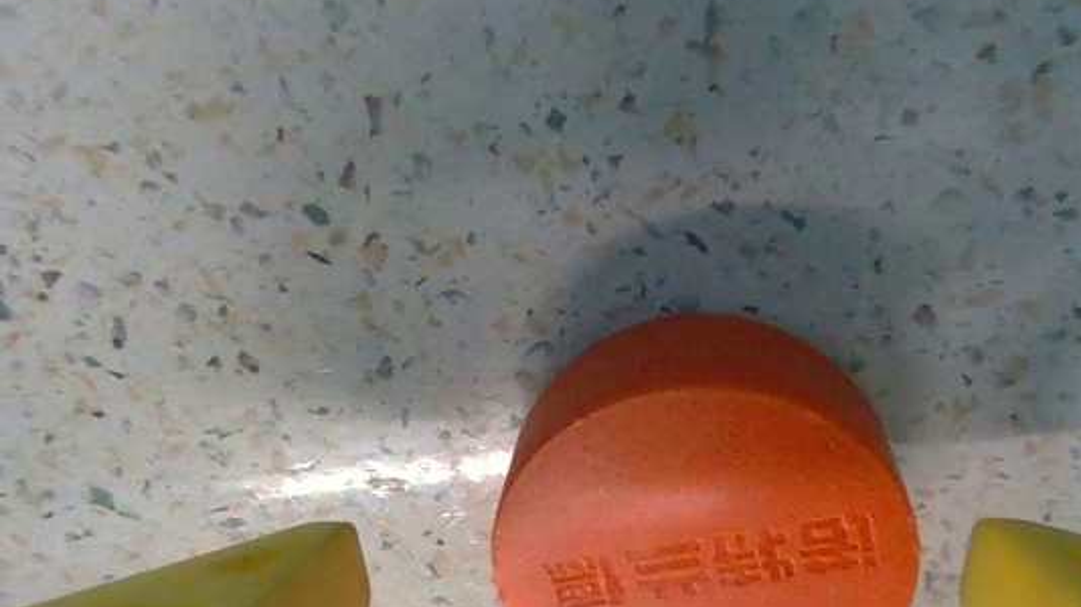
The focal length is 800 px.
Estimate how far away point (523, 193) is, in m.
0.096
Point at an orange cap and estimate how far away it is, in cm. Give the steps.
Location: (703, 543)
Opposite edges: (500, 595), (889, 455)
Apparent size = √((889 − 500)² + (595 − 455)²) = 413 px
Real size ≈ 4.9 cm
Depth = focal length × real size ÷ apparent size = 800 × 4.9 ÷ 413 = 9.5 cm
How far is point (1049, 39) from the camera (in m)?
0.087
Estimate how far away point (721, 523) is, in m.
0.090
